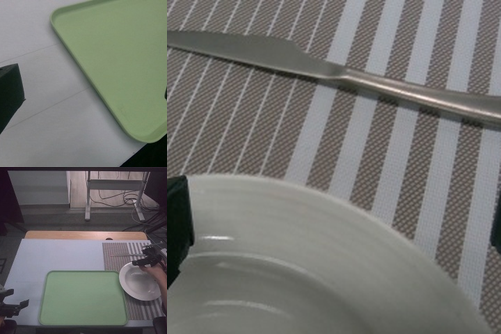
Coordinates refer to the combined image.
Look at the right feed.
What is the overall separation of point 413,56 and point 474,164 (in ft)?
0.224

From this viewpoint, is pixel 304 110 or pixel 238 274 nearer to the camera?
pixel 238 274

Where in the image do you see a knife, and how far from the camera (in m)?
[352,77], 0.162 m

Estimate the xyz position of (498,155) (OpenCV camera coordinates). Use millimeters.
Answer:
(83, -6, 159)

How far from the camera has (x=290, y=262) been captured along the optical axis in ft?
0.365

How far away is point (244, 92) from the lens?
0.160m

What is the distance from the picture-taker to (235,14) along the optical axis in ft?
0.572

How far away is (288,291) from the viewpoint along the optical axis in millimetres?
118

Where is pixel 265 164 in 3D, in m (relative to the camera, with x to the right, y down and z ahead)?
(-0.034, -0.001, 0.149)

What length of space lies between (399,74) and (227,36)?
100 mm

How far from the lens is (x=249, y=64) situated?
165 mm

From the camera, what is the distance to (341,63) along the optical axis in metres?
0.169

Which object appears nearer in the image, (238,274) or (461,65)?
(238,274)

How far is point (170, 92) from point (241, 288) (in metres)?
0.110

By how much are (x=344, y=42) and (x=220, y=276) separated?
13.7cm

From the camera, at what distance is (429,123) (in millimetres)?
162

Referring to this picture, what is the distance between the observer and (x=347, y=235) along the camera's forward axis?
11.1 centimetres

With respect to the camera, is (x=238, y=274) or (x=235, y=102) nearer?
(x=238, y=274)
